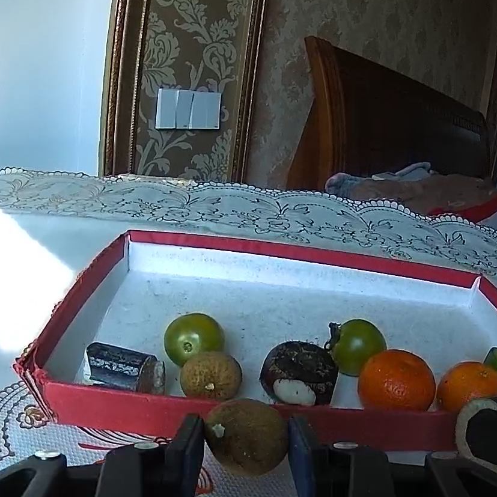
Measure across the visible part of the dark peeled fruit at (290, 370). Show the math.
Actual size: about 3.8 cm
Edge pixels: (263, 364), (335, 382)
Size in the image = sqrt((335 - 263)^2 + (382 - 364)^2) = 74 px
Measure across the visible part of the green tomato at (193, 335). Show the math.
Actual size: about 3.2 cm
Edge pixels: (164, 347), (219, 326)
Size in the image = sqrt((219 - 164)^2 + (347 - 326)^2) = 59 px
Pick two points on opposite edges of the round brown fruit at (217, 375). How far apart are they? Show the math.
Actual size: about 3.0 cm
Edge pixels: (180, 375), (241, 375)
Size in the image = 241 - 180 = 61 px
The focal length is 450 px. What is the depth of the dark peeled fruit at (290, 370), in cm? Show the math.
Distance from the camera = focal length * actual size / size in the image = 450 * 3.8 / 74 = 23.1 cm
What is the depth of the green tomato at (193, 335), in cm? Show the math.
Distance from the camera = focal length * actual size / size in the image = 450 * 3.2 / 59 = 24.4 cm
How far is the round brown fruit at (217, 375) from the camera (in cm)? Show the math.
Distance from the camera = focal length * actual size / size in the image = 450 * 3.0 / 61 = 22.1 cm
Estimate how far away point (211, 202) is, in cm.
56.6
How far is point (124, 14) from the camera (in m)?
0.694
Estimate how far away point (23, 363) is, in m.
0.183
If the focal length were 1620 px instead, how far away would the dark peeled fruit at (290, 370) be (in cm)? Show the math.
Distance from the camera = focal length * actual size / size in the image = 1620 * 3.8 / 74 = 83.2 cm
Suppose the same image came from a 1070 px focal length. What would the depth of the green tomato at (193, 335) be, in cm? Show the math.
Distance from the camera = focal length * actual size / size in the image = 1070 * 3.2 / 59 = 58.0 cm
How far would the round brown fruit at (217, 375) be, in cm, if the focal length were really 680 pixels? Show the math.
Distance from the camera = focal length * actual size / size in the image = 680 * 3.0 / 61 = 33.4 cm
